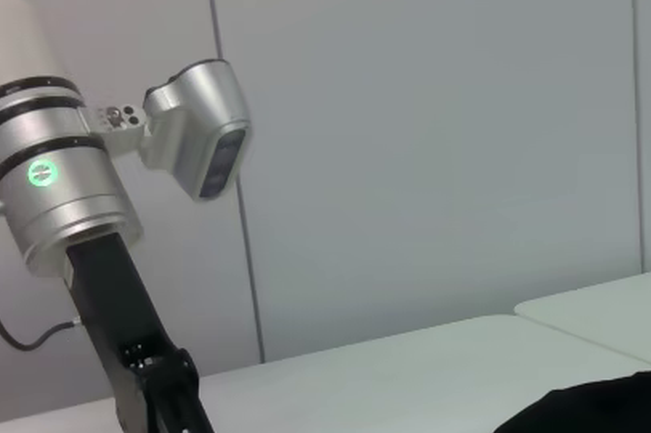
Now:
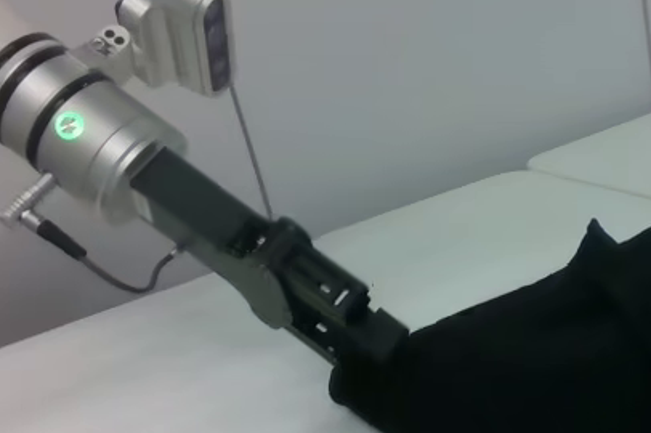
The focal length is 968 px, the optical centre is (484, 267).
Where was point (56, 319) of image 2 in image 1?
[25, 407]
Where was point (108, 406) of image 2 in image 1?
out of view
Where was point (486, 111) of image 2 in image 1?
[478, 253]
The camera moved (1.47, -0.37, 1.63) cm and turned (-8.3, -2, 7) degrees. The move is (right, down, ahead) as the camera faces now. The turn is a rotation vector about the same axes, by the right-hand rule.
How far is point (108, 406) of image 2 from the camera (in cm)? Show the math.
Match in image 1: out of view, so can't triangulate
Depth ≈ 57.4 cm
